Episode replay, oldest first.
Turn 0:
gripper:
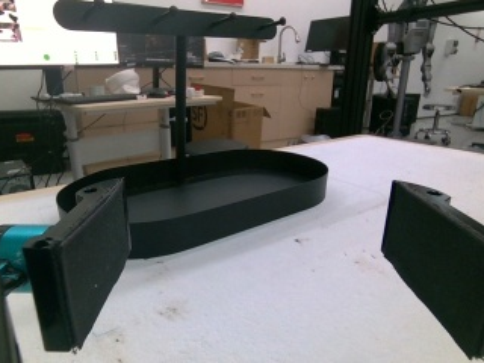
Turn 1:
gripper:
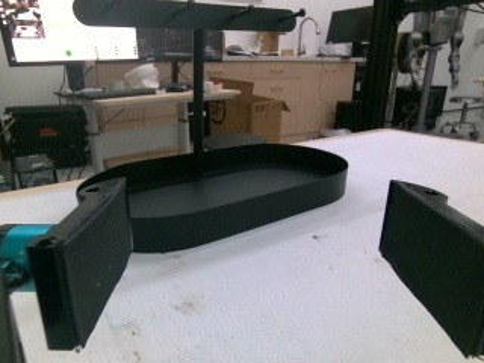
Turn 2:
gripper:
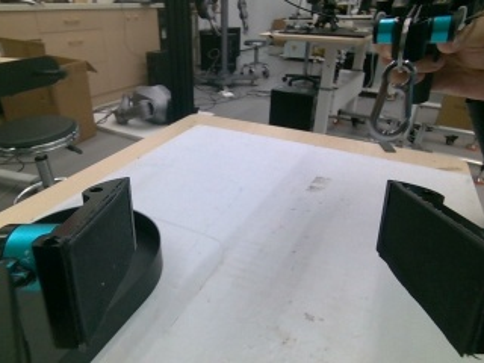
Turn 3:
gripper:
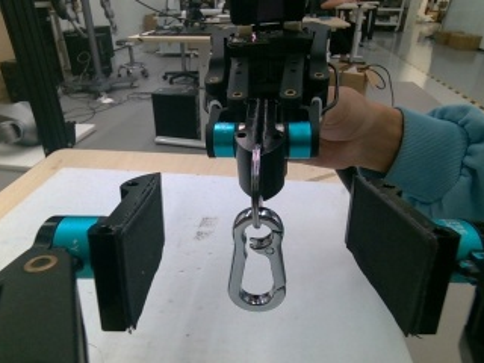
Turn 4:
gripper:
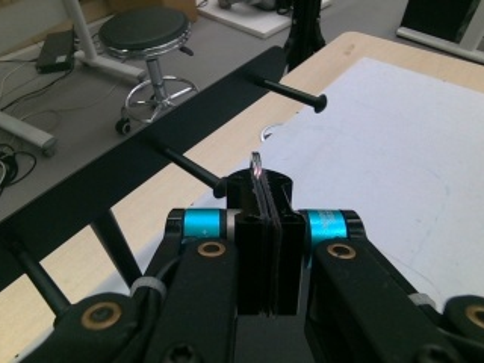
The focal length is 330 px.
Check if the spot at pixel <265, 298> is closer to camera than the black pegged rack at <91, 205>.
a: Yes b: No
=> a
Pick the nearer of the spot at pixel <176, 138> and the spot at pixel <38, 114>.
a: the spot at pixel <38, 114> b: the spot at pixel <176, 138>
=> b
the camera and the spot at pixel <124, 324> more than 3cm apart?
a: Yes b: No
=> a
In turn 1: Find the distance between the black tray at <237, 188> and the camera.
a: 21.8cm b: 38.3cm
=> b
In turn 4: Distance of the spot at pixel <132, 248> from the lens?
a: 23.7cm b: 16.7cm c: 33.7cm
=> c
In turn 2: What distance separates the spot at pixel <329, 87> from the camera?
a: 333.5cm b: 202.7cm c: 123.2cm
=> b
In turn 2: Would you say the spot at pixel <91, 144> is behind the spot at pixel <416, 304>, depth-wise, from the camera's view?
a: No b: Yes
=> b
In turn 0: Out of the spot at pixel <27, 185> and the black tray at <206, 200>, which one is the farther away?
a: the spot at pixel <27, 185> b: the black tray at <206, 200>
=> a
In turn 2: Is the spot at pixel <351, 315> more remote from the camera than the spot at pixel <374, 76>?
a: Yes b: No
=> b
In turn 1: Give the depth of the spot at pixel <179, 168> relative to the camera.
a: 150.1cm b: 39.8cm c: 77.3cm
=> b
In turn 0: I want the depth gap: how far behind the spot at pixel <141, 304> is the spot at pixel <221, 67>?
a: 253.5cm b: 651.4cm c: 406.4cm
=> a
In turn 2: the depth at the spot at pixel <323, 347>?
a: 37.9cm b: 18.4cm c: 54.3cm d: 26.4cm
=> d
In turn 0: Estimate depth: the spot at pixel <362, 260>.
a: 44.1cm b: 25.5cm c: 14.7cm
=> b
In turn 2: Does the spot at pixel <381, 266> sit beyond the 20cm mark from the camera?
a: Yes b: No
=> a
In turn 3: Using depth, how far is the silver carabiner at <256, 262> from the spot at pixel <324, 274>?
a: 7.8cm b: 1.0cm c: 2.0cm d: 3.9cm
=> a
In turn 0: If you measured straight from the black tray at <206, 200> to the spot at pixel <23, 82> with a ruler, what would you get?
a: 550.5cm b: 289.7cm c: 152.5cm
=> b
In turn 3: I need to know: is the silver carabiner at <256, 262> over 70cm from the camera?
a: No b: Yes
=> a
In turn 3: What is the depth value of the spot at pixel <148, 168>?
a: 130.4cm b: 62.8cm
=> b
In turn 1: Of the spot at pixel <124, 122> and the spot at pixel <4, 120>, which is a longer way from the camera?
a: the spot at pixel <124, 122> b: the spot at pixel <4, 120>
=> b
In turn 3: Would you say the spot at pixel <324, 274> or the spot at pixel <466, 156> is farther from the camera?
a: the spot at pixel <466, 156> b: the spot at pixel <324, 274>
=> b
